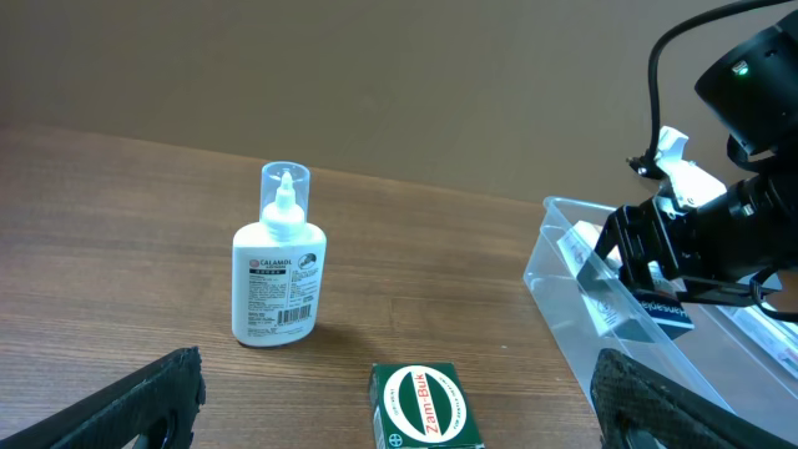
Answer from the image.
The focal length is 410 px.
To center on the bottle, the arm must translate left.
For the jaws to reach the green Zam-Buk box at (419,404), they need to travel 1 cm right, 15 cm down and 11 cm forward.
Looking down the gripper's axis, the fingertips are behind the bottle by 16 cm.
